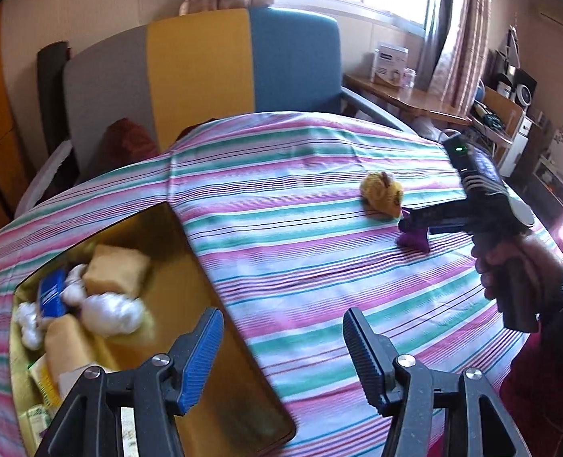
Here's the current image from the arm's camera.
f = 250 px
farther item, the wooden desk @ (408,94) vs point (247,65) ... wooden desk @ (408,94)
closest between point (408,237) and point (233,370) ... point (233,370)
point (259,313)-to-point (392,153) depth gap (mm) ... 264
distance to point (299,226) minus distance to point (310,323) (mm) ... 96
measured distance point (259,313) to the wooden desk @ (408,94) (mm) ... 1244
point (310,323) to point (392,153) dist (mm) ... 437
